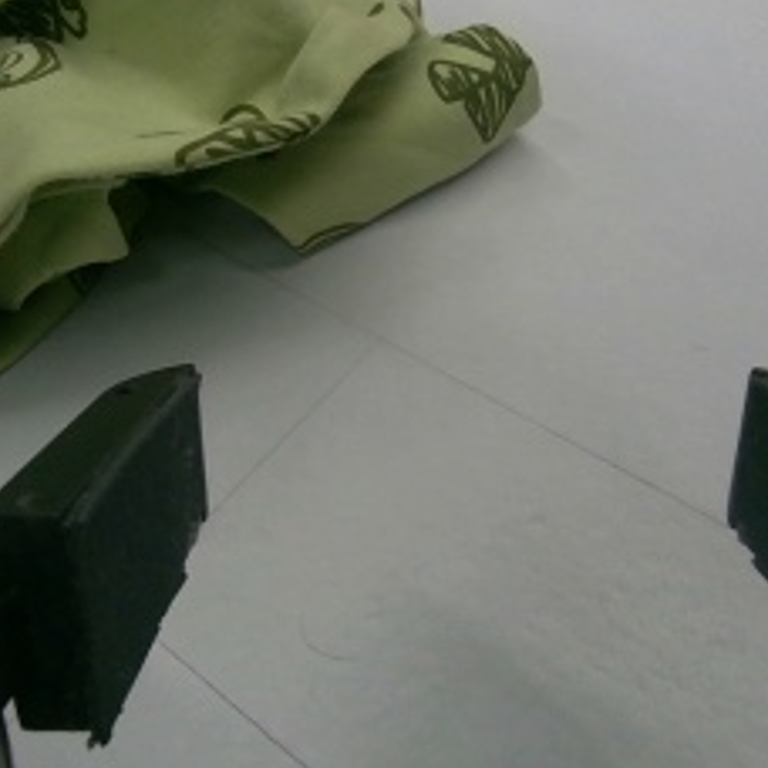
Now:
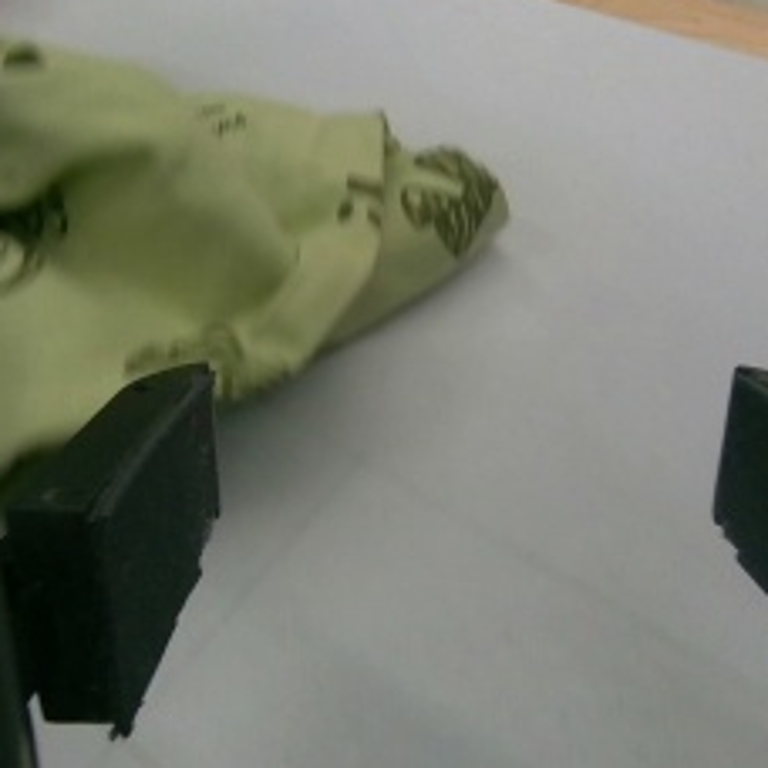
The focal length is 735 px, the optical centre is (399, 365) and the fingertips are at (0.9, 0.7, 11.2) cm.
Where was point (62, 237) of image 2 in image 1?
[81, 38]
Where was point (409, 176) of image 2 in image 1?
[437, 53]
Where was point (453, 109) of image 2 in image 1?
[477, 11]
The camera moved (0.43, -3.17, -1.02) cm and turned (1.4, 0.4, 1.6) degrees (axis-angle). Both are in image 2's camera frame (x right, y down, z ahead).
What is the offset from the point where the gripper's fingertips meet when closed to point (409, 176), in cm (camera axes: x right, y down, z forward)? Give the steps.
Same point in image 1: (437, 53)
Lens distortion: small
Without the rotation = (437, 53) rotated by (-1.4, -0.4, -1.6) degrees = (423, 73)
Disparity in y = 73 - 176 = -103 px
Pixels from centre = 73 - 365 = -292 px
Depth = (focal length × move down - pixels from centre × move ahead) / disparity = (735 × (-3.17) - (-292) × (-1.02)) / (-103) = (-2329.95 - 297.84) / (-103) = -2627.79 / (-103) = 25.5 cm
Right of the camera = (x - centre x) × depth / focal length = (409 - 399) × 25.5 / 735 = 0.3 cm
Down from the camera = (y - centre y) × depth / focal length = (176 - 365) × 25.5 / 735 = -6.6 cm
From the fingertips = (right, down, depth) - fingertips = (0.3, -6.6, 25.5) - (0.9, 0.7, 11.2) = (-0.6, -7.3, 14.3) cm
Between the fingers? no
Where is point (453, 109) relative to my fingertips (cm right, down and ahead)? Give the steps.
Same point in image 1: (477, 11)
Lens distortion: small
Without the rotation = (477, 11) rotated by (-1.4, -0.4, -1.6) degrees = (461, 31)
Disparity in y = 31 - 109 = -78 px
Pixels from centre = 31 - 365 = -334 px
Depth = (focal length × move down - pixels from centre × move ahead) / disparity = (735 × (-3.17) - (-334) × (-1.02)) / (-78) = (-2329.95 - 340.68) / (-78) = -2670.63 / (-78) = 34.2 cm
Right of the camera = (x - centre x) × depth / focal length = (453 - 399) × 34.2 / 735 = 2.5 cm
Down from the camera = (y - centre y) × depth / focal length = (109 - 365) × 34.2 / 735 = -11.9 cm
From the fingertips = (right, down, depth) - fingertips = (2.5, -11.9, 34.2) - (0.9, 0.7, 11.2) = (1.6, -12.6, 23.0) cm
Between the fingers? no
